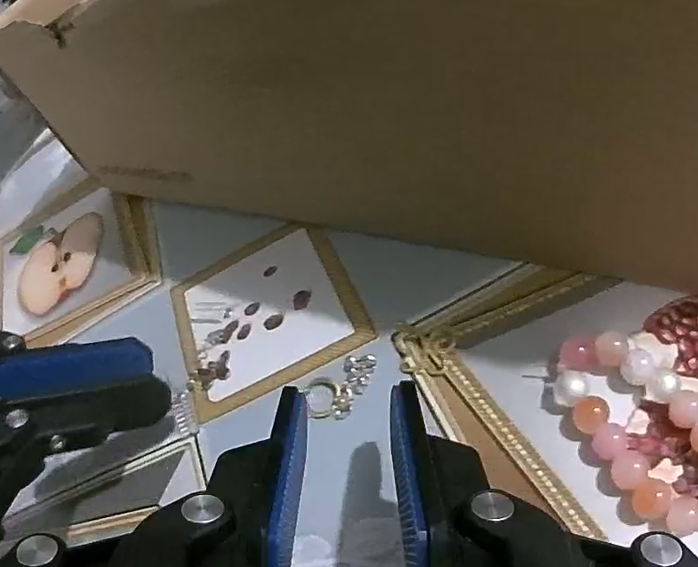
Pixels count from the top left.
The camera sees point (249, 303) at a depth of 19.5 cm.
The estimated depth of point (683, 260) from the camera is 13.4 cm.
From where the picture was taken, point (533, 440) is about 13.5 cm away.
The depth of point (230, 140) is 18.0 cm.
